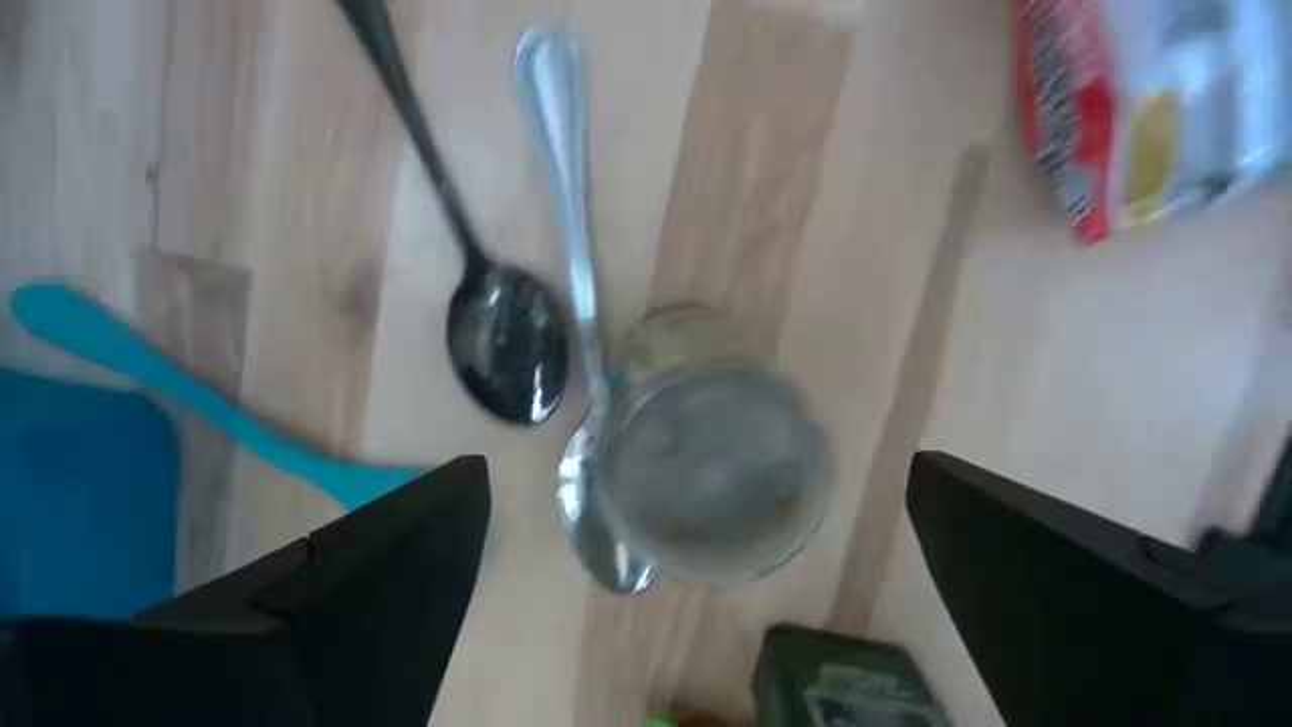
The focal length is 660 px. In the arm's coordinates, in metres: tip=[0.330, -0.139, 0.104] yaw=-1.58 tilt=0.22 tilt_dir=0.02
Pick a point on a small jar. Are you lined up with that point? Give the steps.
Small jar: at (711, 463)
Going straight down, the gripper lands at: (705, 465)
Error right in the picture: about 0.001 m
Error up in the picture: about 0.000 m
Picture right, in the arm's axes = (cos(yaw), sin(yaw)) = (cos(-1.58), sin(-1.58)) = (-0.009, -1.000)
Picture up, in the arm's axes = (-sin(yaw), cos(yaw)) = (1.000, -0.009)
Move = error right * picture right + error up * picture up = 0.001 * (-0.009, -1.000) + 0.000 * (1.000, -0.009) = (0.000, -0.001) m
New position = tip + move = (0.330, -0.139) + (0.000, -0.001) = (0.330, -0.140) m
Distance to move = sqrt(0.000^2 + (-0.001)^2) = 0.001 m
Lined up (within 0.02 m)? 0.001 < 0.02, so yes
